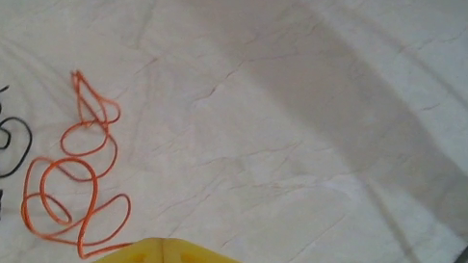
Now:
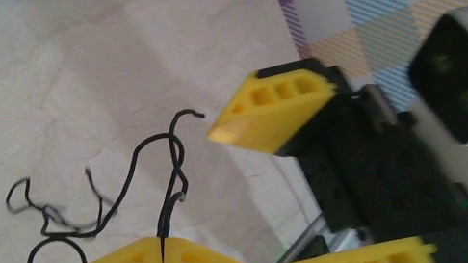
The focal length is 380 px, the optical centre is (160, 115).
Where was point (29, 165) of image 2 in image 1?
[133, 109]
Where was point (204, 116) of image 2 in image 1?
[339, 40]
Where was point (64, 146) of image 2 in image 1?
[169, 87]
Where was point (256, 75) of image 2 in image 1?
moved
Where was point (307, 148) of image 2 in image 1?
moved
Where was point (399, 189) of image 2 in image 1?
out of view
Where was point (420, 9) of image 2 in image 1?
out of view
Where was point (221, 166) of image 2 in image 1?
[374, 98]
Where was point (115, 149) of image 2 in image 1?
[231, 86]
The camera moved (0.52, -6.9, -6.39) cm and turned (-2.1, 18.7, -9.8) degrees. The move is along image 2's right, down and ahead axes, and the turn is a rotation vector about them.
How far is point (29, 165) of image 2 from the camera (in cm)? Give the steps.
Same point in image 1: (133, 109)
Lens distortion: small
Corrected for the turn = (133, 109) rotated by (2.1, -18.7, 9.8) degrees = (4, 78)
Parallax in y = 78 - 165 = -87 px
Pixels from centre = 78 - 115 = -37 px
Depth = (focal length × move down - pixels from centre × move ahead) / parallax = (380 × (-6.9) - (-37) × (-6.39)) / (-87) = (-2622 - 236.43) / (-87) = -2858.43 / (-87) = 32.9 cm
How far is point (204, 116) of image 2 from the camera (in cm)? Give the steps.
Same point in image 1: (339, 40)
Lens distortion: small
Corrected for the turn = (339, 40) rotated by (2.1, -18.7, 9.8) degrees = (215, 52)
Parallax in y = 52 - 116 = -64 px
Pixels from centre = 52 - 115 = -63 px
Depth = (focal length × move down - pixels from centre × move ahead) / parallax = (380 × (-6.9) - (-63) × (-6.39)) / (-64) = (-2622 - 402.57) / (-64) = -3024.57 / (-64) = 47.3 cm
